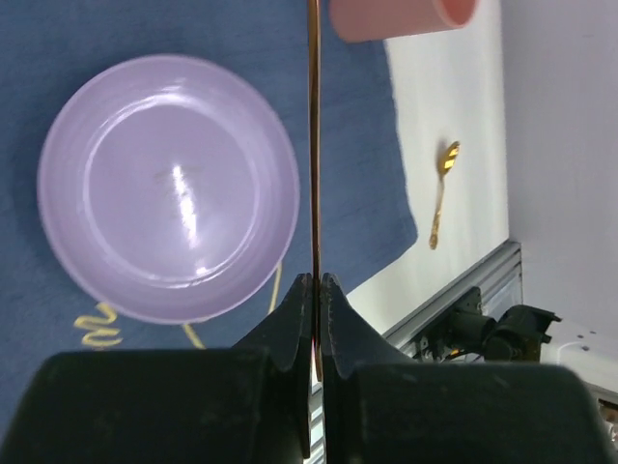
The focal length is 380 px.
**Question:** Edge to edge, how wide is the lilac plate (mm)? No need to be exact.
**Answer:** 197mm

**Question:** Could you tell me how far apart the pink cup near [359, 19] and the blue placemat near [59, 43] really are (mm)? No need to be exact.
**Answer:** 262mm

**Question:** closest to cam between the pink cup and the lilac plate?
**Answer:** the lilac plate

